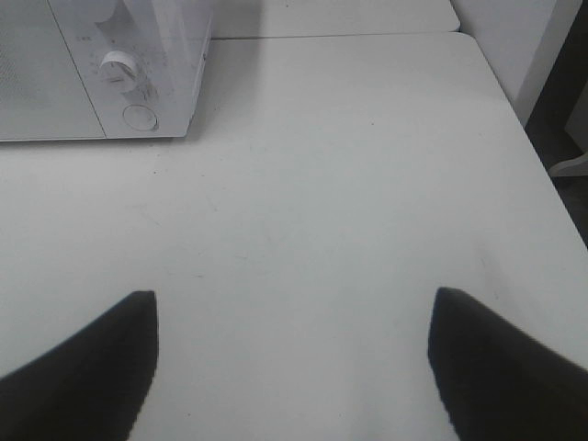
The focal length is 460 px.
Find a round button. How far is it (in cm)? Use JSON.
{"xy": [140, 117], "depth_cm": 50.9}
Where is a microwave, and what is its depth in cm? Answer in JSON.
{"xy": [95, 69], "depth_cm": 46.4}
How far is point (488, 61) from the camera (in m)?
0.66
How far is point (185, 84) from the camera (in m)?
0.52
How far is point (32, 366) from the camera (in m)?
0.08
